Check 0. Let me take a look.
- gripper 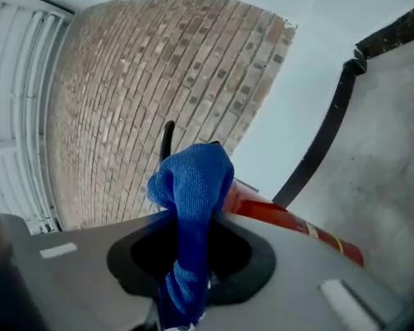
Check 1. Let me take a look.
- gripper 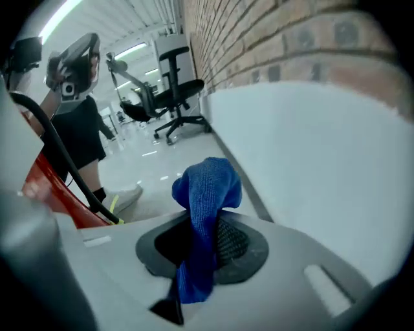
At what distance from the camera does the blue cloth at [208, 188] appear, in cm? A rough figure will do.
9
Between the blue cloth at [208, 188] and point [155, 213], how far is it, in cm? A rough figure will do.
33
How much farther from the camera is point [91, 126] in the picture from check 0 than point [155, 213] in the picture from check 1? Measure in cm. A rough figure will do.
32
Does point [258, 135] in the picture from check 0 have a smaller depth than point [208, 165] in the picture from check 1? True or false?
False
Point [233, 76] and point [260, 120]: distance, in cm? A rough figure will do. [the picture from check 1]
26
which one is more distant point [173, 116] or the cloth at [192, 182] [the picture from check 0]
point [173, 116]
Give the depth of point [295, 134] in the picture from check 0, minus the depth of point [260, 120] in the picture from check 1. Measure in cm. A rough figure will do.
19
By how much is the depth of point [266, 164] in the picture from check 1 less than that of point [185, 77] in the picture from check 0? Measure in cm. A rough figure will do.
23
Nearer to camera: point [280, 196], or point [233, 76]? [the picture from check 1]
point [280, 196]
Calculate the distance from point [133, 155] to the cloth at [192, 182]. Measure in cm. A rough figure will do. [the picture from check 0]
67
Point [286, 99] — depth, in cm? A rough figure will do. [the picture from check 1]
14
